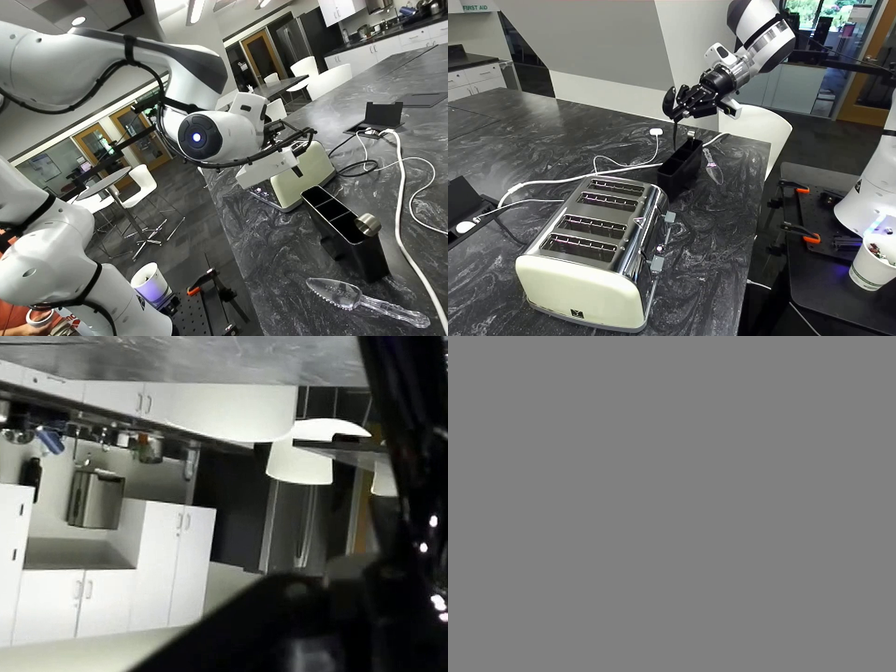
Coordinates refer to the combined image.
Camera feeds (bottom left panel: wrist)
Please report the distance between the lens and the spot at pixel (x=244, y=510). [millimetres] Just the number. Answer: 5454
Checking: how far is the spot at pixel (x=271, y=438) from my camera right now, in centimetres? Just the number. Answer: 184.6
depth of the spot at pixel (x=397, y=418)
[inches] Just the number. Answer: 5.5
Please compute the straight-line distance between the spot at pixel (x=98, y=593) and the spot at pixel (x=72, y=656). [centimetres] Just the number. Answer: 42.2
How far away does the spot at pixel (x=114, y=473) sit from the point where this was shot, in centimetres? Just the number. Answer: 486.9
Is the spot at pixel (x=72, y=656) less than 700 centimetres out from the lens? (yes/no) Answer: Yes.
